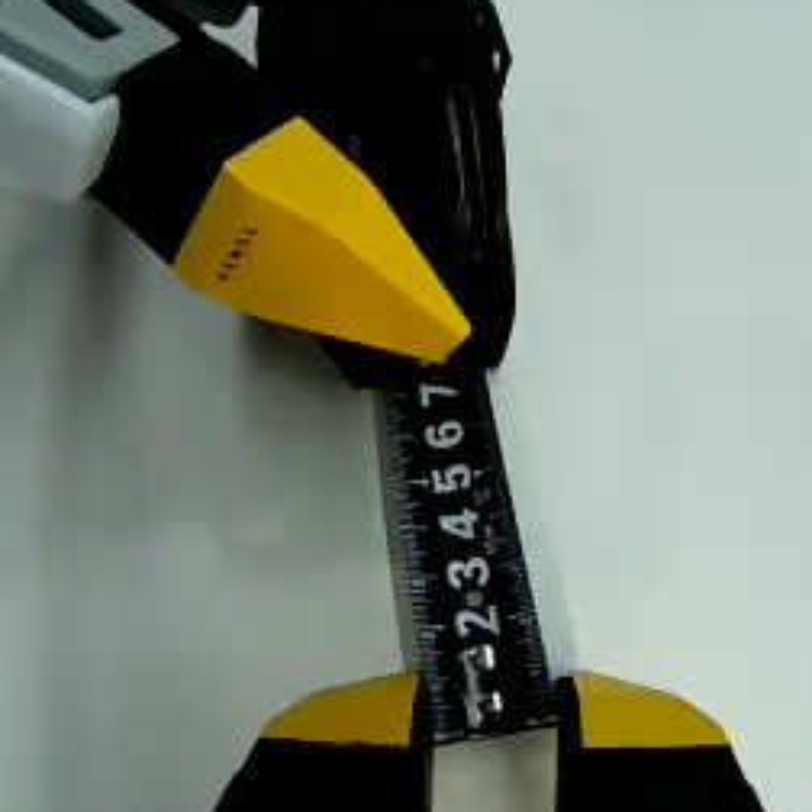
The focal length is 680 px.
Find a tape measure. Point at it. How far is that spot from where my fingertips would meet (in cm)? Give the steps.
Where the fingertips would meet: pixel (517, 650), depth: about 12.5 cm
Tape measure: pixel (465, 594), depth: about 11.6 cm
Ahead = object depth - fingertip depth = 11.6 - 12.5 = -0.9 cm
Right of the fingertips: about -1.0 cm
Down from the fingertips: about -1.6 cm
Total distance = sqrt(ahead^2 + right^2 + down^2) = sqrt((-0.9)^2 + (-1.0)^2 + (-1.6)^2) = 2.1 cm
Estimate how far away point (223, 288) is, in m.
0.11
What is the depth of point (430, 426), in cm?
14.5
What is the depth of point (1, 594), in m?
0.13
